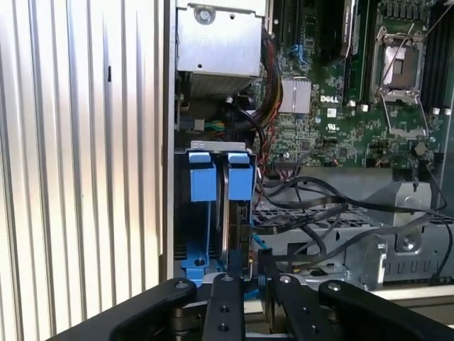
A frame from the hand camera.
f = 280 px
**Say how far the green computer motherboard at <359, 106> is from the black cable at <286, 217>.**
~17.5 cm

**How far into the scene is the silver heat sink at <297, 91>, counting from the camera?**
~35.8 cm

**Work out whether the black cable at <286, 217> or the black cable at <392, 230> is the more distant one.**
The black cable at <286, 217>

